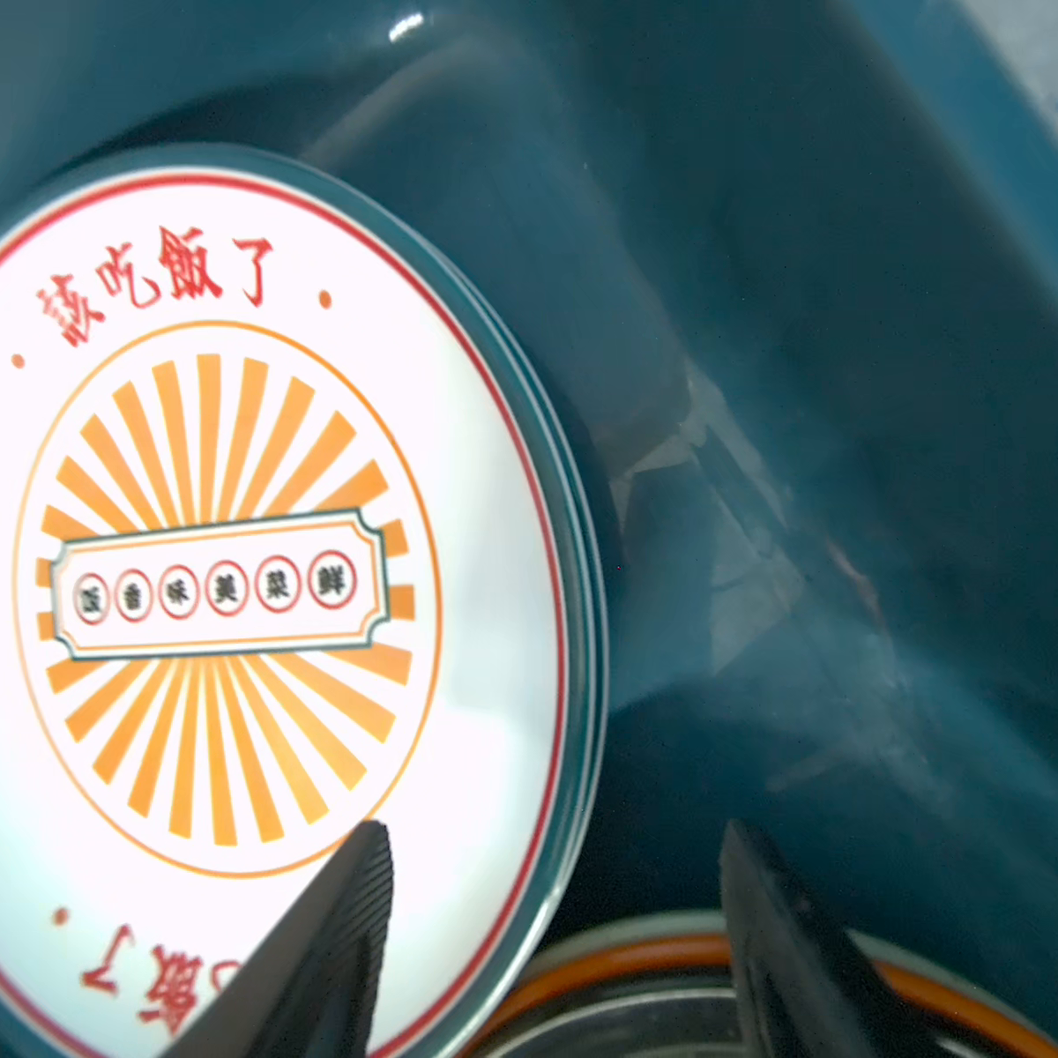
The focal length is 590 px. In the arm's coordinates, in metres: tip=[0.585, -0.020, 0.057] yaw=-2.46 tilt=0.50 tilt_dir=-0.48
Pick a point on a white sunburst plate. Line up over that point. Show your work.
White sunburst plate: pixel (215, 588)
Spot straight below the gripper: (569, 833)
Gap right in the picture ≈ -0.083 m
Gap up in the picture ≈ 0.035 m
Picture right, in the arm's axes = (cos(yaw), sin(yaw)) = (cos(-2.46), sin(-2.46)) = (-0.777, -0.630)
Picture up, in the arm's axes = (-sin(yaw), cos(yaw)) = (0.630, -0.777)
Move = gap right × picture right + gap up × picture up = -0.083 × (-0.777, -0.630) + 0.035 × (0.630, -0.777) = (0.087, 0.025) m
New position = tip + move = (0.585, -0.020) + (0.087, 0.025) = (0.672, 0.005) m
Distance to move = √(0.087² + 0.025²) = 0.091 m
Lined up before moving (within 0.02 m)? 0.091 ≥ 0.02, so no
